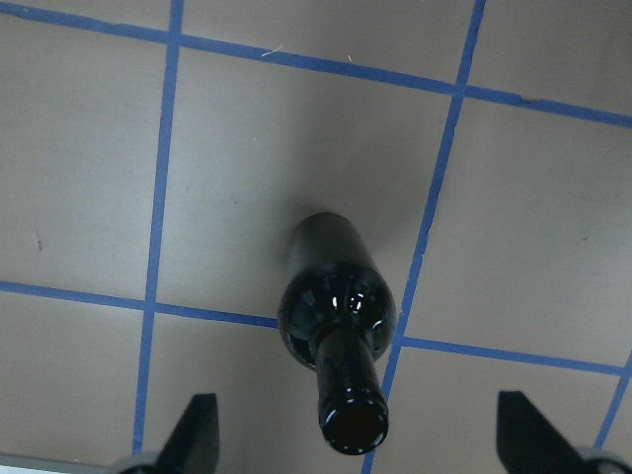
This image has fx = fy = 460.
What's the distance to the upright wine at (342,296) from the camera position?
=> 25.6 cm.
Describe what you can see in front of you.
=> A dark, glossy bottle is seen from above on a surface of pale tiles separated by blue lines. Dark, blurry gripper fingers show at the bottom left and bottom right of the view.
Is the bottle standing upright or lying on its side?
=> The bottle is standing upright.
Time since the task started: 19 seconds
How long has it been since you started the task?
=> 19 seconds
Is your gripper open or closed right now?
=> It is open.
